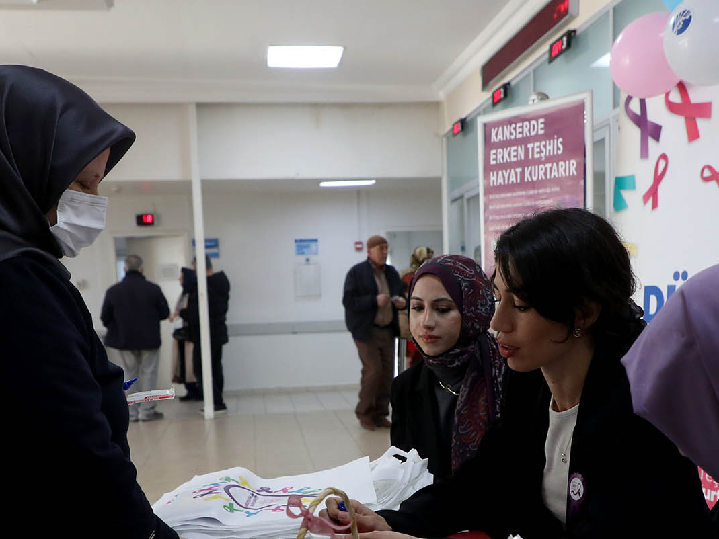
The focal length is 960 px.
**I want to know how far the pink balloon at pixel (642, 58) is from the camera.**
Roughly 286 cm.

